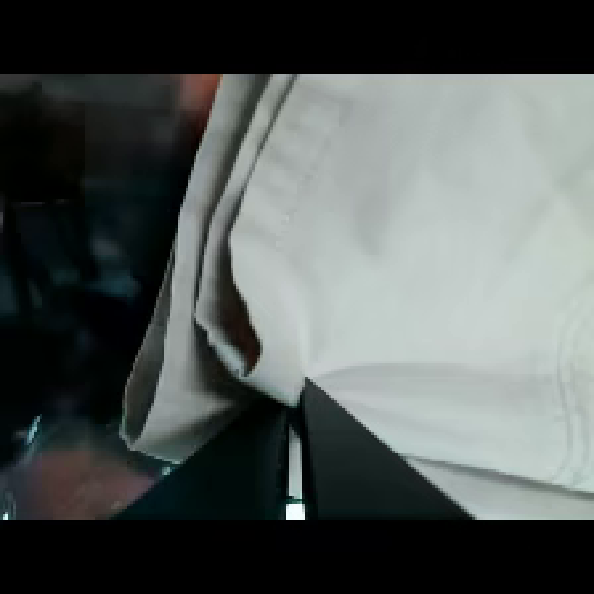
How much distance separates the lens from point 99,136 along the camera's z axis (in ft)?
0.447

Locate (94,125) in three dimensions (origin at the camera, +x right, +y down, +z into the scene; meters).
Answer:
(-0.039, -0.039, 0.135)

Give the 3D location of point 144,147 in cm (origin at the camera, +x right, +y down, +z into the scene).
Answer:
(-2.9, -3.5, 13.9)

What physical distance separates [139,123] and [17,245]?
3.7 cm

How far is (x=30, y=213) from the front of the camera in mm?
137

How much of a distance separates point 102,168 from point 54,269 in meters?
0.025

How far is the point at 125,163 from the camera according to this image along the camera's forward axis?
5.47 inches

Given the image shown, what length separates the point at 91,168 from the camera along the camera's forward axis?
0.137 metres

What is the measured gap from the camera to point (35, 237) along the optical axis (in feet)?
0.453

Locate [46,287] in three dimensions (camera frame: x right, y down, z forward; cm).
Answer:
(-5.1, -0.4, 14.2)

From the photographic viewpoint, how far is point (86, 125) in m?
0.135

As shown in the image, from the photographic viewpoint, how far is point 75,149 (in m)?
0.136

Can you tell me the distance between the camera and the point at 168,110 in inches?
5.45

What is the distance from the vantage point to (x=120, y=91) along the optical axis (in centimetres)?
13.5

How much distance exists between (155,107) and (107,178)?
0.061 feet
